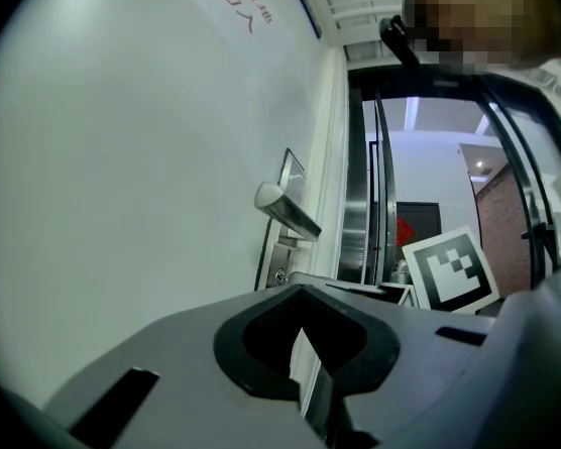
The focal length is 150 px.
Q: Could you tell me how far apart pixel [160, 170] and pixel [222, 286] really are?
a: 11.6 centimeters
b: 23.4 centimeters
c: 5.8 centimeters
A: a
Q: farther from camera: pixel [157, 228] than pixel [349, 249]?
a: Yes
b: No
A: b
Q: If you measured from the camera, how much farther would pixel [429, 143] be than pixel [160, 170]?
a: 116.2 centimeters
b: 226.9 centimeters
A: b
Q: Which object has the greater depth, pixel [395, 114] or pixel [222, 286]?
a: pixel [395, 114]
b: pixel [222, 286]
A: a
